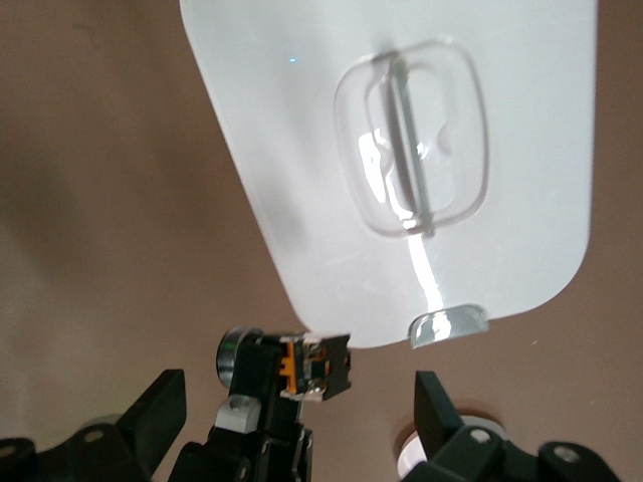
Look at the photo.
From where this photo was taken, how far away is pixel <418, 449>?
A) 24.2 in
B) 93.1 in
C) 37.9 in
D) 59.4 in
A
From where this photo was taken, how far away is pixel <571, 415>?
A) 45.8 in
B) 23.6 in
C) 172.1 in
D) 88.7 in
B
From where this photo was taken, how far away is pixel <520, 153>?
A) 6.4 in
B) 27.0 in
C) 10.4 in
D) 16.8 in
C
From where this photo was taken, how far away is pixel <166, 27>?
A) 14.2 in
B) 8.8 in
A
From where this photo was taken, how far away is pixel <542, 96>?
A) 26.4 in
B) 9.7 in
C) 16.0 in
B
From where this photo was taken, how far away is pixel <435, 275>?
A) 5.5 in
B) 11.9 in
B
